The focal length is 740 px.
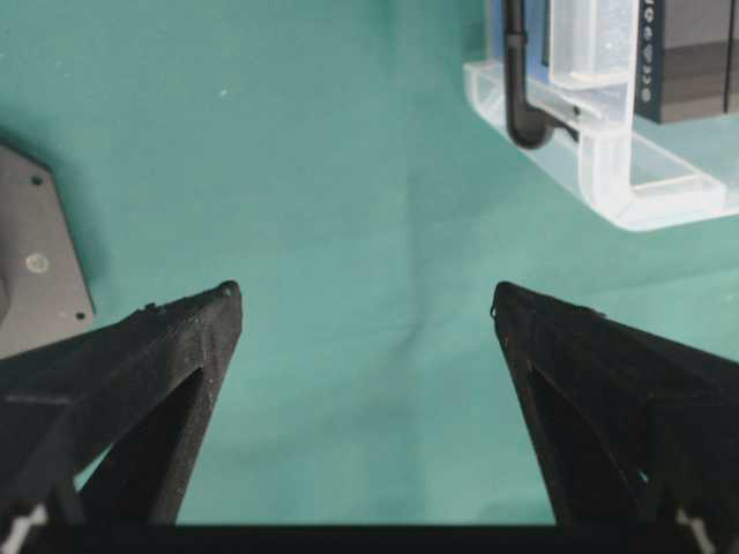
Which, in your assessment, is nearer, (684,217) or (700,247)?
(684,217)

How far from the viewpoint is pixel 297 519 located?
1.733ft

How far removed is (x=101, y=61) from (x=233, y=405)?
0.23 metres

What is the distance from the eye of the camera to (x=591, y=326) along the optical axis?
0.416ft

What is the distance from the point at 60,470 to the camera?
90 millimetres

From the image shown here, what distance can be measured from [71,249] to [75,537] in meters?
0.33

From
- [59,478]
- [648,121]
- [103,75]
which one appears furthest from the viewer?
[103,75]

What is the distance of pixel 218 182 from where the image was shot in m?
0.41

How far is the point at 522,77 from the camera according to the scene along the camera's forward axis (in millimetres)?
317

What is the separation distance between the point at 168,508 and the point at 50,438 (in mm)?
42

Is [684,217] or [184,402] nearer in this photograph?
[184,402]

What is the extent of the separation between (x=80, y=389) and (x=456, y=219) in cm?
37.0

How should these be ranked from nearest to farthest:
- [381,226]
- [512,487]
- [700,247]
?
[381,226] < [700,247] < [512,487]

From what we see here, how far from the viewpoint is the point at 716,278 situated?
0.52 meters

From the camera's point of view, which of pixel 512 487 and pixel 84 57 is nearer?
pixel 84 57

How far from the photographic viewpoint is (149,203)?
1.333ft

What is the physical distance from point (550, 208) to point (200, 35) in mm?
233

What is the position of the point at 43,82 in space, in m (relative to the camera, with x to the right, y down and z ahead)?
(-0.159, -0.095, 0.369)

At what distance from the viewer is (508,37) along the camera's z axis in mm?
311

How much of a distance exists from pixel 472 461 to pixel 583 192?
305mm

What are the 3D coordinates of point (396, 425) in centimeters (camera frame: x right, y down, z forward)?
(2.7, 10.7, 51.0)

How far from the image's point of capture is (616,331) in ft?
0.40

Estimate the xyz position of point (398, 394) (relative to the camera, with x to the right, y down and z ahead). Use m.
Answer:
(0.028, 0.083, 0.499)
